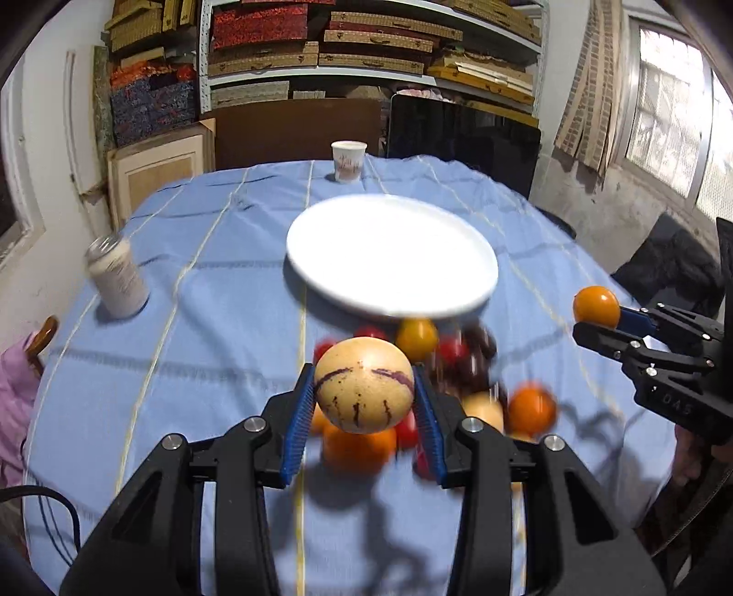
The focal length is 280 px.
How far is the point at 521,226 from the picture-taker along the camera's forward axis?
47.5 cm

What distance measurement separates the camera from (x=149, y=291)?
0.28 m

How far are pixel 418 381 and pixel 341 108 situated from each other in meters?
1.43

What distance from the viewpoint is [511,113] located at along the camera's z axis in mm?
1213

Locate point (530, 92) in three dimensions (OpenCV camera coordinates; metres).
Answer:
(1.035, -1.291, 1.137)

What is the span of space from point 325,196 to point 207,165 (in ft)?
3.29

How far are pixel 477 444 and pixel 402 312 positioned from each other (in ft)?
0.59

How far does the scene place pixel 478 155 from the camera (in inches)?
52.59

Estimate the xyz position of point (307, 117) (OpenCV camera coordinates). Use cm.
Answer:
(-26.5, -89.6, 113.6)

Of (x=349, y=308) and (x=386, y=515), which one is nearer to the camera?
(x=386, y=515)

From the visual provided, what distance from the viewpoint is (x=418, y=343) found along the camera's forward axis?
0.23 meters

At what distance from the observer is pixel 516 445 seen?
6.5cm

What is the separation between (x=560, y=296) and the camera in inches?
12.94

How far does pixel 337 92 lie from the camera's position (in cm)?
115.4

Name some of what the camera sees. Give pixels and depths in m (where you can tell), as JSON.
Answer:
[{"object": "paper cup", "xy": [348, 161], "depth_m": 0.524}, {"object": "empty white plate", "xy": [392, 257], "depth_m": 0.357}, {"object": "white can", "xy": [118, 280]}]

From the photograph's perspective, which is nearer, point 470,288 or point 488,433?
point 488,433

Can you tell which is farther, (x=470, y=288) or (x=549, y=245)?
(x=549, y=245)

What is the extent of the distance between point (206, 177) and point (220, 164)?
0.75 metres
